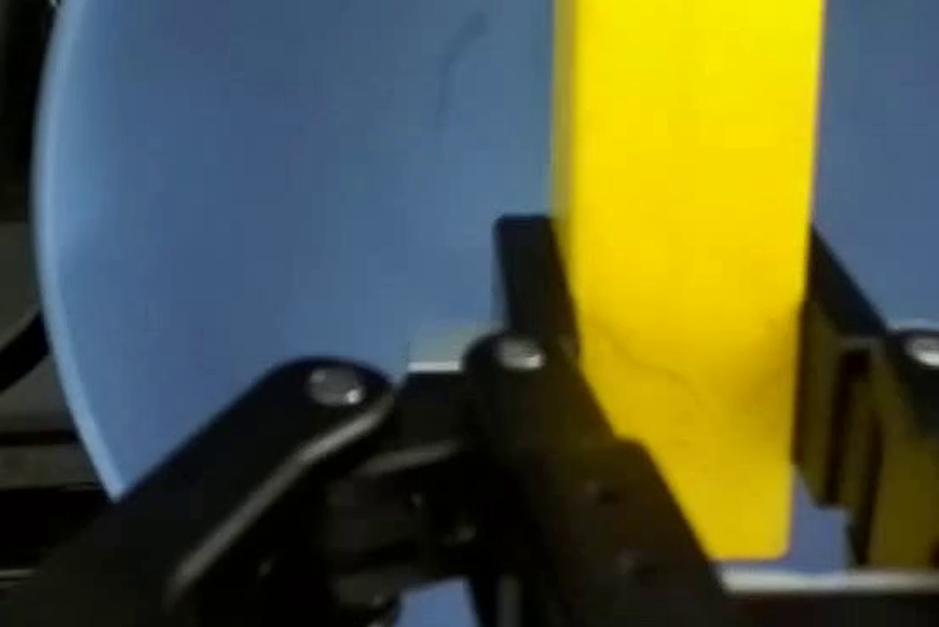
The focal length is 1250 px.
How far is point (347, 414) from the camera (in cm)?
11.6
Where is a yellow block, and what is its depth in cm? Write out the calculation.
Location: (695, 117)
Endpoints: (553, 206), (811, 212)
Size in the image = sqrt((811 - 553)^2 + (212 - 206)^2) = 258 px
Real size ≈ 3.0 cm
Distance from the camera = focal length * real size / size in the image = 1250 * 3.0 / 258 = 14.5 cm
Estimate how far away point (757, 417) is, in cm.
14.9
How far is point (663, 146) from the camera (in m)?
0.146
